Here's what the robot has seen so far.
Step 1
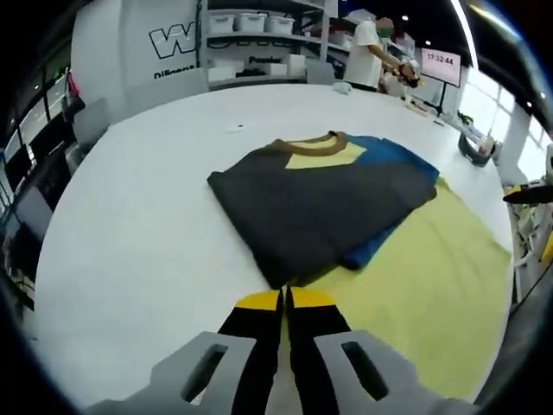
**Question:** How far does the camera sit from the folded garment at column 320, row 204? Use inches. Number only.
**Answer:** 7.2

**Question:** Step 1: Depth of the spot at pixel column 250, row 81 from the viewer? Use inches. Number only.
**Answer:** 79.6

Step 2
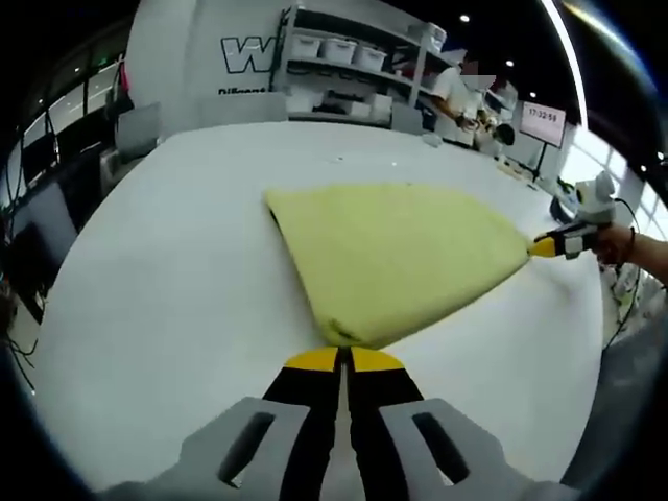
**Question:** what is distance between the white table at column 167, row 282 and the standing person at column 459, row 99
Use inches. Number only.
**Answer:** 69.7

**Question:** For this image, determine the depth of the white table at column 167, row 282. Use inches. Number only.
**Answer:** 5.5

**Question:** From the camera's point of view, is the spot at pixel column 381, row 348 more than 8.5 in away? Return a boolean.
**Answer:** false

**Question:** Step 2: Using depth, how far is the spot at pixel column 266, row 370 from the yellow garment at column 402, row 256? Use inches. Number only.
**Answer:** 5.7

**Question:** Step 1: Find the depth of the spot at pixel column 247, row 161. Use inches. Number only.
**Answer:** 9.4

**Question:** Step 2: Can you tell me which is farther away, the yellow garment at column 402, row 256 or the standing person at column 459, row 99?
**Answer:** standing person

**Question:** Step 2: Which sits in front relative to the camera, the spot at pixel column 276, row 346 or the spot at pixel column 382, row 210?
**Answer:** spot at pixel column 276, row 346

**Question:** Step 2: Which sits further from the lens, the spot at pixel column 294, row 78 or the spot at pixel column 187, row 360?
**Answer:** spot at pixel column 294, row 78

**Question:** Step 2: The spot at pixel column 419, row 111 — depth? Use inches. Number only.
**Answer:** 83.5

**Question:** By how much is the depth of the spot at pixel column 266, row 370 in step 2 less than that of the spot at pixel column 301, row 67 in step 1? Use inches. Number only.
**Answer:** 68.3

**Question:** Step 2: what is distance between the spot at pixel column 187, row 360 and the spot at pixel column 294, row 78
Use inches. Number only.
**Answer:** 109.4

